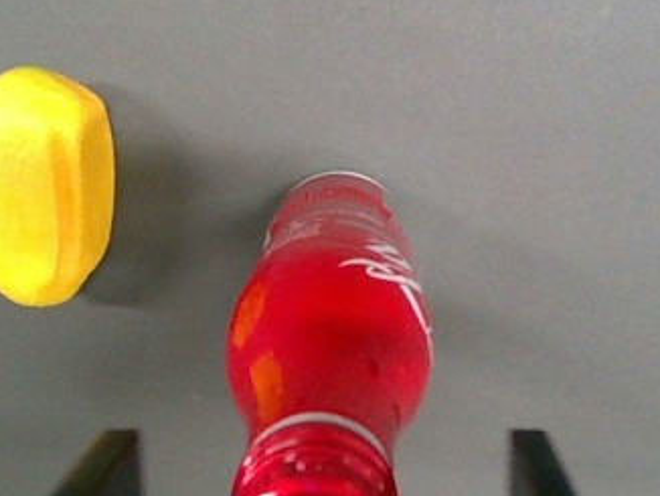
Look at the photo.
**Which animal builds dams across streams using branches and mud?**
The beaver

**Looking at this photo, what's the depth of the surface at (480, 207) (centimeters)? Roughly is fine.**
29

**Camera distance of the small red coke bottle @ (328, 381) (centimeters)? Roughly is fine.**
14

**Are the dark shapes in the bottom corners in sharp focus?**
No, they look blurry.

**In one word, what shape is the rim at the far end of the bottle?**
Round

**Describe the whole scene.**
A red bottle with white lettering stands on a plain grey surface, seen from above. A bright yellow object with rounded edges is at the left, partly cut off by the edge of the photo. Two dark, blurry shapes, probably gripper fingers, show at the bottom corners.

